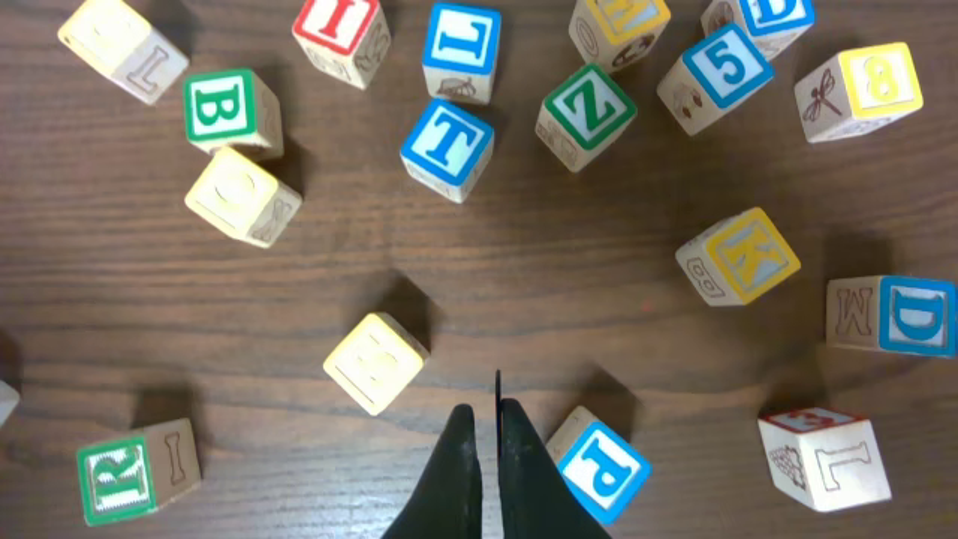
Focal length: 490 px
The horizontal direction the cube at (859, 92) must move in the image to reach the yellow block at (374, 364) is left.
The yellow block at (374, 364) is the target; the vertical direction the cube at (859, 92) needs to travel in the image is down.
